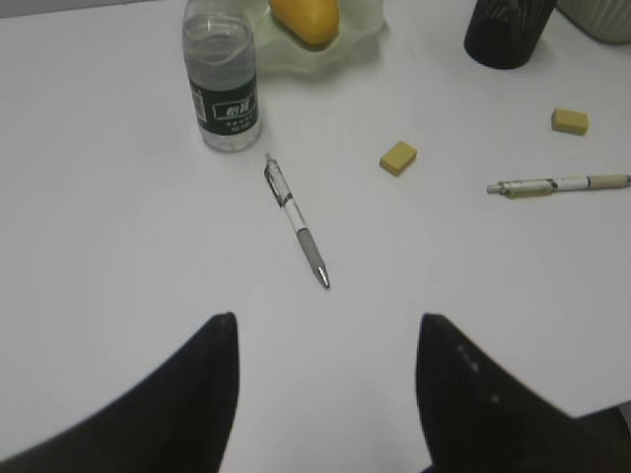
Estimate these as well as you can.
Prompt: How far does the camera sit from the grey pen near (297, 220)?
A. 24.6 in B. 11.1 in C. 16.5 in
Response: C. 16.5 in

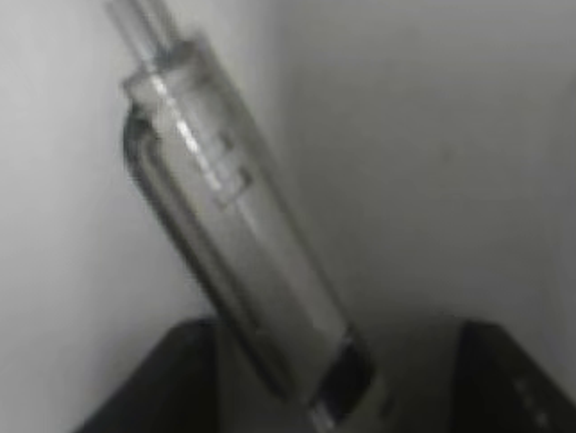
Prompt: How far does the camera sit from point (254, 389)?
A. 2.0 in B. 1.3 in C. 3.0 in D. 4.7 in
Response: D. 4.7 in

